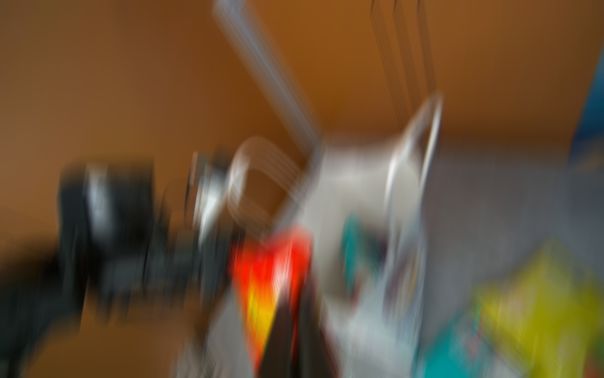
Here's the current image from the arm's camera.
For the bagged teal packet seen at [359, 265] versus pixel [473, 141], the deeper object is pixel [473, 141].
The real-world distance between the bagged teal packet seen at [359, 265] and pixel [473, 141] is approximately 39.8 centimeters.
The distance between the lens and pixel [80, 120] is 41.7 centimeters.
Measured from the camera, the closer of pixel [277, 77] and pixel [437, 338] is pixel [437, 338].
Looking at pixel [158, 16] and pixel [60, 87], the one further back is pixel [158, 16].
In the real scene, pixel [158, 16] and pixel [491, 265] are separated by 80.8 centimeters, point to point.
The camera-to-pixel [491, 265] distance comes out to 36.6 centimeters.
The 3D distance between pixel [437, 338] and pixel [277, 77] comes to 69.6 centimeters.
